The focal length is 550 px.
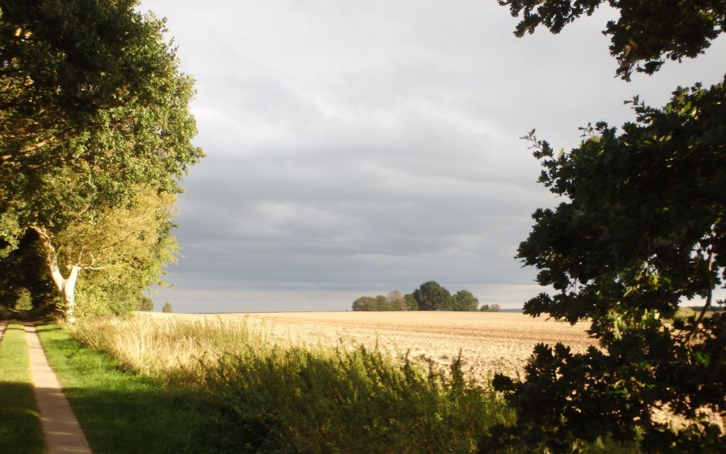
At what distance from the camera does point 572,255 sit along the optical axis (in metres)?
3.80

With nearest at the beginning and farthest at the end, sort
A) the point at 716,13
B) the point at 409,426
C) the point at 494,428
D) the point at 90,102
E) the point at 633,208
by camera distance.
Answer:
the point at 633,208
the point at 494,428
the point at 716,13
the point at 409,426
the point at 90,102

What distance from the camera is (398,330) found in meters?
36.8

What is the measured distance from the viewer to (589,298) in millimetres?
3445

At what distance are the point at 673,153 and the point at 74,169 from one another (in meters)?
14.5

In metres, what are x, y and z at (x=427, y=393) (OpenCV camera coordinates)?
(0.86, 2.22, 7.39)

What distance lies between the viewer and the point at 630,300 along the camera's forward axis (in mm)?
3293

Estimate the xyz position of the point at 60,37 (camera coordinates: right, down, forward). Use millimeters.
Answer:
(-5475, -3435, 10000)

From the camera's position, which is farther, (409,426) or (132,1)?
(132,1)

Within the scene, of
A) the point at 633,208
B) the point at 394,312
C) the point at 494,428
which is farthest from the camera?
the point at 394,312

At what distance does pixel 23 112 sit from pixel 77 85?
2.80 meters

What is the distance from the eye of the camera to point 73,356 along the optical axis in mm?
17109

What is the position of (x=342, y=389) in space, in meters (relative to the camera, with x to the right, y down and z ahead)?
(-0.31, 2.44, 8.28)

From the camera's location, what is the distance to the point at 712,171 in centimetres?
324

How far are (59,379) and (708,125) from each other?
14923mm

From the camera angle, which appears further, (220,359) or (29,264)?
(29,264)

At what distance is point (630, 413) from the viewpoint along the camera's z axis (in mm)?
3389

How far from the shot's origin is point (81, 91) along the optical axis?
971 cm

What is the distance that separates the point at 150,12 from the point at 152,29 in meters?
4.25

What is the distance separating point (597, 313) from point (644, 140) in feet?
3.56

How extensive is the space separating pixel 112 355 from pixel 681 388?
16.5 metres

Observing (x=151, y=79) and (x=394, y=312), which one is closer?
(x=151, y=79)

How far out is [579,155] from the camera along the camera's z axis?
144 inches
